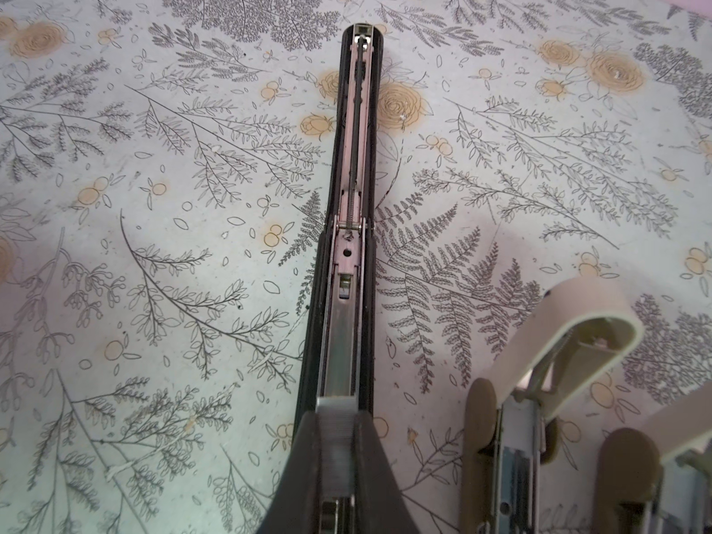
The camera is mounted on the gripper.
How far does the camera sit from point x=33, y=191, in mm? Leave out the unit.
171

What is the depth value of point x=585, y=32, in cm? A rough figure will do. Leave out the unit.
25

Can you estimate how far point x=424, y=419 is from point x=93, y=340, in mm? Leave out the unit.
167

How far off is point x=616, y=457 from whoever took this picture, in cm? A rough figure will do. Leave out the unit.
14

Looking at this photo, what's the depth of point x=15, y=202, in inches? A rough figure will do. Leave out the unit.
7

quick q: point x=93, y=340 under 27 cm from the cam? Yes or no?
yes

